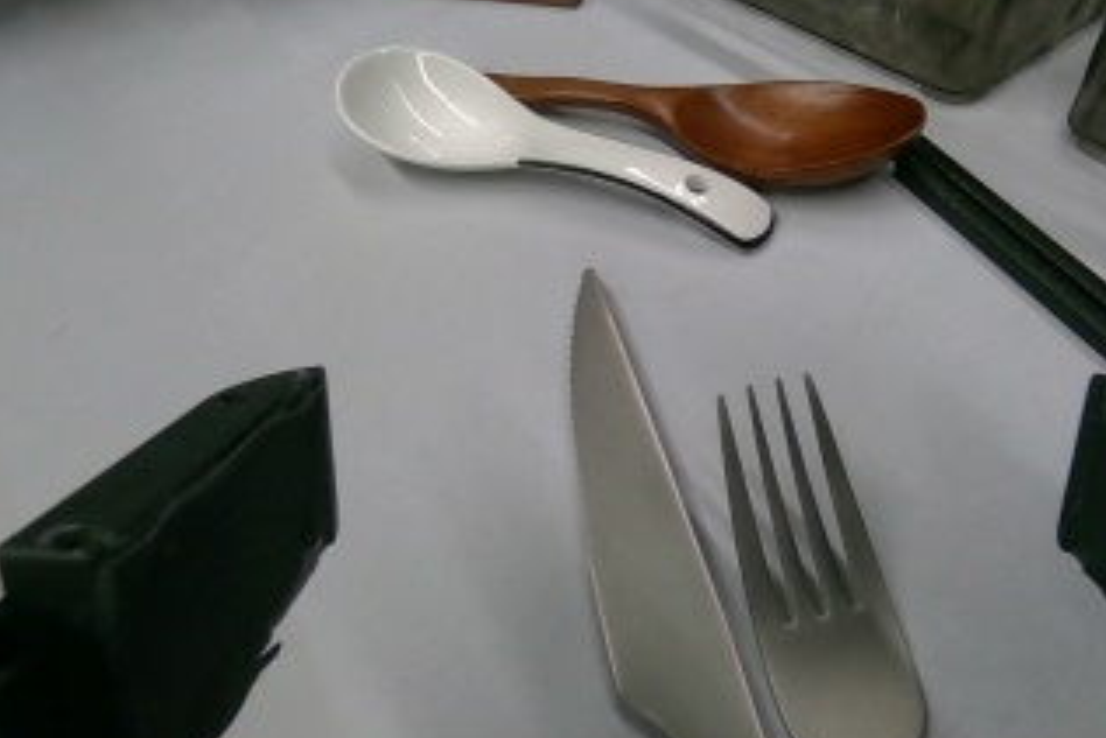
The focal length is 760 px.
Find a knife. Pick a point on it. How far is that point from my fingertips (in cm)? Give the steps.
Where the fingertips would meet: pixel (679, 380), depth ~ 11.2 cm
Knife: pixel (673, 659), depth ~ 12.6 cm
Ahead = object depth - fingertip depth = 12.6 - 11.2 = 1.4 cm
Right of the fingertips ~ 0.0 cm
Down from the fingertips ~ 4.7 cm
Straight-line distance = sqrt(ahead**2 + right**2 + down**2) = sqrt(1.4**2 + 0.0**2 + 4.7**2) = 4.9 cm
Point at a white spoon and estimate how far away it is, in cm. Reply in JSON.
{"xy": [425, 106], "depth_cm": 22.7}
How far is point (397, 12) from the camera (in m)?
0.297
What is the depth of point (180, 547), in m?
0.062
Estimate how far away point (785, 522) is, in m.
0.140
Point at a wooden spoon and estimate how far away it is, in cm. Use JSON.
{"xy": [782, 134], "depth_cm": 19.4}
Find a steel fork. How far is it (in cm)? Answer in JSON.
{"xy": [838, 659], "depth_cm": 12.4}
